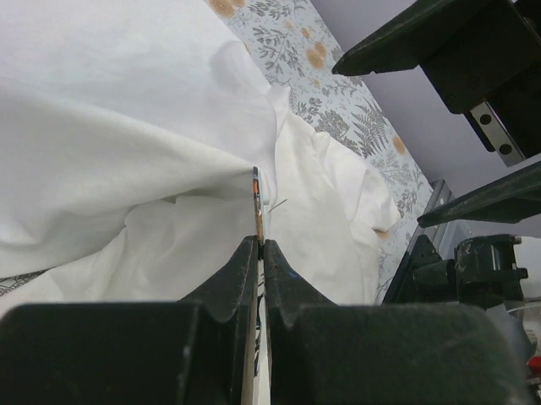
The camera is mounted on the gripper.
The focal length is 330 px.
Compute the depth of pixel (336, 34) in camera coordinates. Report lengths in m.
Answer: 0.661 metres
From the camera's point of view, which is nearer: pixel (459, 246) or pixel (520, 48)?
Answer: Pixel (520, 48)
Give the depth of pixel (97, 264) relative to the camera. Report lengths in m.
Answer: 0.241 metres
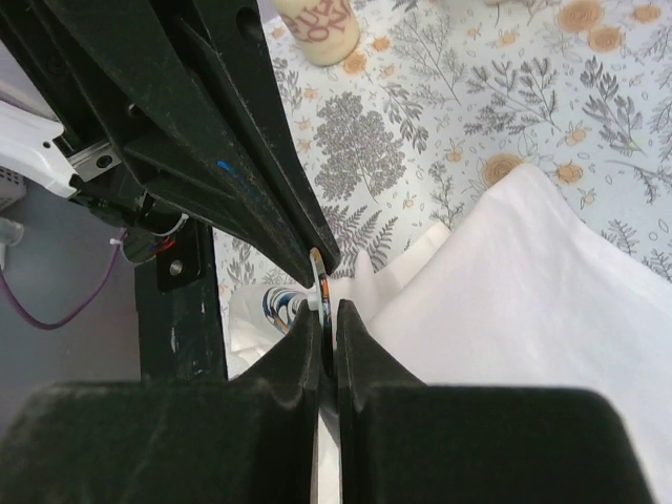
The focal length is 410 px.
Compute the depth of pixel (23, 246) in camera coordinates. Report lengths in m.
Answer: 0.683 metres
From the camera's point of view, which is nearer: pixel (20, 278) or pixel (613, 87)?
Answer: Pixel (613, 87)
Give the depth of pixel (191, 210) relative to the camera. Report lengths in m.
Answer: 0.156 metres
